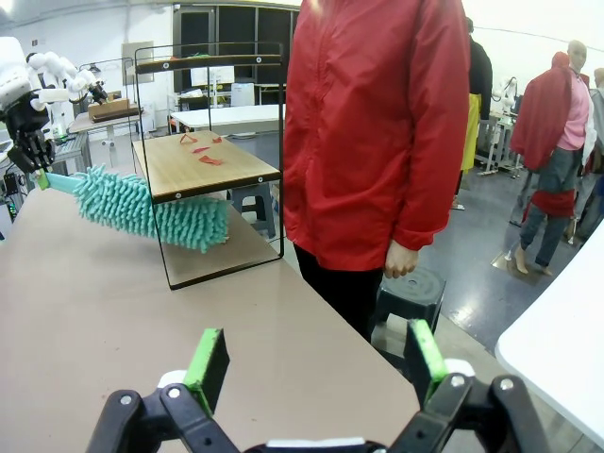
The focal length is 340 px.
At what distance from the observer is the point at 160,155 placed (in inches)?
24.51

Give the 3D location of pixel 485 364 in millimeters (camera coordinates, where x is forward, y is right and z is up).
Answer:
(1358, 862, -606)

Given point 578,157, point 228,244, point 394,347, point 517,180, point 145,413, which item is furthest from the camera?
point 517,180

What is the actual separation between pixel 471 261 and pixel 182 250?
209.8cm

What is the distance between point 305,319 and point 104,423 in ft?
1.35

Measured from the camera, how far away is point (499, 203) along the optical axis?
3160 millimetres

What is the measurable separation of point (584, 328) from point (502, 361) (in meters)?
0.21

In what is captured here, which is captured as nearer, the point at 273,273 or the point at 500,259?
the point at 273,273

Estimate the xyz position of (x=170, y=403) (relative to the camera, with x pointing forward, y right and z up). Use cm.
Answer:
(8.9, -4.0, -5.1)

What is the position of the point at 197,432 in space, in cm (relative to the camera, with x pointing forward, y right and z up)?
(7.8, -2.9, -5.3)

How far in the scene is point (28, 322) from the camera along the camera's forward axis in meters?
0.41

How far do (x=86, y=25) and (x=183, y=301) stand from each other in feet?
21.07

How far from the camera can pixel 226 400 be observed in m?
0.35

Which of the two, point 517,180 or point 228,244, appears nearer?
point 228,244

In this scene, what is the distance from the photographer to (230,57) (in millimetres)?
409

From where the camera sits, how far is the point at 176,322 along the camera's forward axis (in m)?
0.45

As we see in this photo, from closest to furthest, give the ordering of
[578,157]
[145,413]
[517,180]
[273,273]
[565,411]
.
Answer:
[145,413] → [565,411] → [273,273] → [578,157] → [517,180]

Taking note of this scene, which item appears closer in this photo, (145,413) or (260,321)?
(145,413)

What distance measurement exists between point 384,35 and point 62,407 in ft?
2.30

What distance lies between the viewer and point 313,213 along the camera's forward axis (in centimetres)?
67.1

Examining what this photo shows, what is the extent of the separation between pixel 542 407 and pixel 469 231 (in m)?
1.70

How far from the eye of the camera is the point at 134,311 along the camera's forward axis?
1.521ft

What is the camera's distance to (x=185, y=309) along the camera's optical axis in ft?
1.57
